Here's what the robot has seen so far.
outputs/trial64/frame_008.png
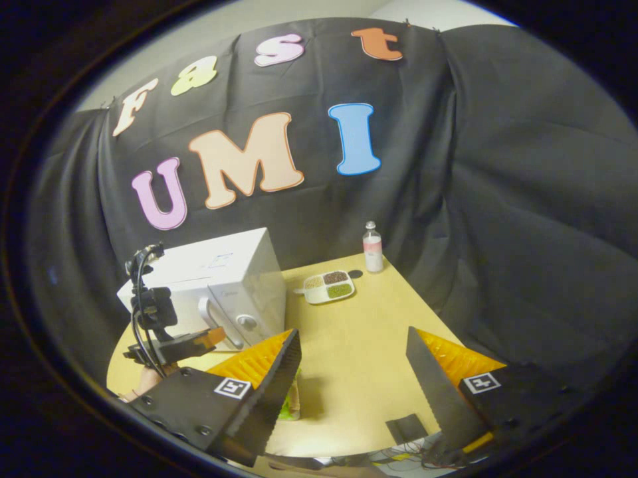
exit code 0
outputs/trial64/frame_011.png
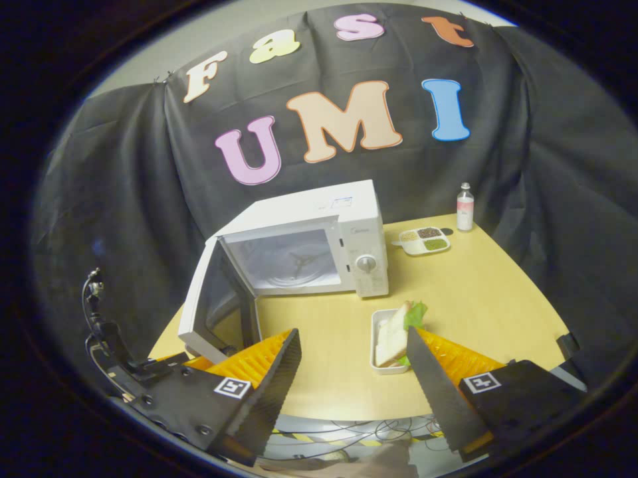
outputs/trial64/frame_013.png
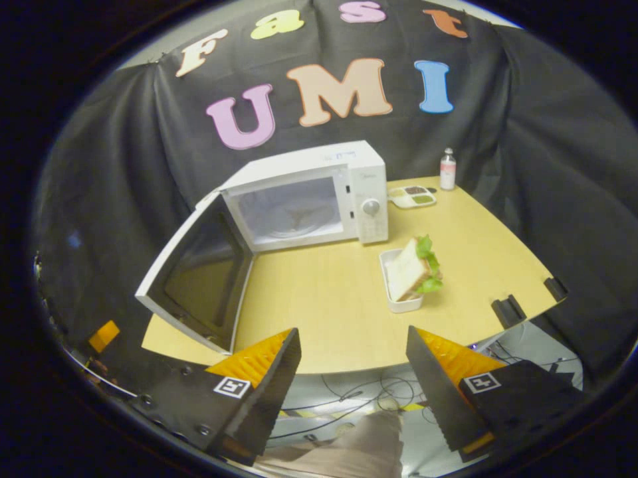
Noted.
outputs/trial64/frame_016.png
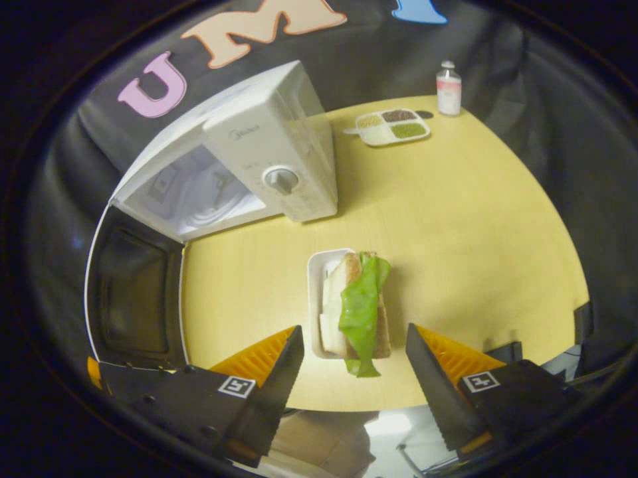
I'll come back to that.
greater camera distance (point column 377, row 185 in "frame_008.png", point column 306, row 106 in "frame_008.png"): point column 377, row 185 in "frame_008.png"
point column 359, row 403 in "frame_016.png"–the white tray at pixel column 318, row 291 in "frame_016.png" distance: 0.206 m
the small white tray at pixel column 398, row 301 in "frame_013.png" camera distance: 0.374 m
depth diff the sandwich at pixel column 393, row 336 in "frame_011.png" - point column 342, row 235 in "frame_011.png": -0.116 m
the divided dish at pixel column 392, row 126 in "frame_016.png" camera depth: 0.404 m
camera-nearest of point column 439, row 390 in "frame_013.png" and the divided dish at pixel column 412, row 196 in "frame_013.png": point column 439, row 390 in "frame_013.png"
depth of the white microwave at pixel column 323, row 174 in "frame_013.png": 0.473 m
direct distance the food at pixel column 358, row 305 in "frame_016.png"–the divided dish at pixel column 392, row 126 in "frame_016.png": 0.451 m
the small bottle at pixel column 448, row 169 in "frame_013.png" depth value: 0.655 m
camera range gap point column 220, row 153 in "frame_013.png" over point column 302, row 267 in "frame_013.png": 0.209 m
